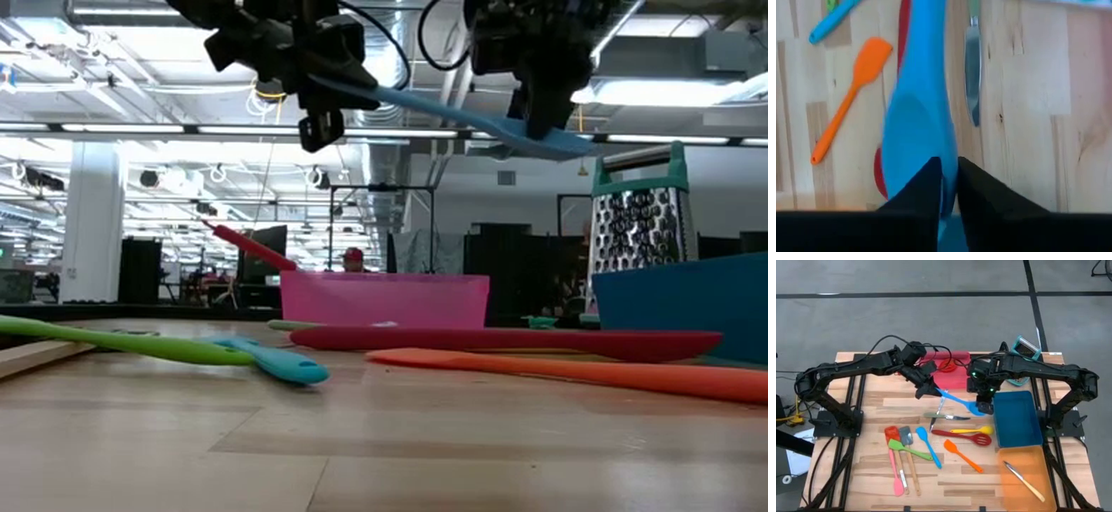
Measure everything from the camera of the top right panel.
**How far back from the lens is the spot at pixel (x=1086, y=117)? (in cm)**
About 25.1 centimeters.

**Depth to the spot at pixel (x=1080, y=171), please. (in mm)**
Around 255 millimeters.

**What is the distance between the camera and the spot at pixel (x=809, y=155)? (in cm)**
Looks like 32.9 centimeters.

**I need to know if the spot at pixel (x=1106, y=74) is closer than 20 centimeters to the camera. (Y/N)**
N.

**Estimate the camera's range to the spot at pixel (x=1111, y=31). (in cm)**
Looks like 24.2 centimeters.

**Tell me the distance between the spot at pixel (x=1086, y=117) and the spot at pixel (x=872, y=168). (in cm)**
~26.5 centimeters

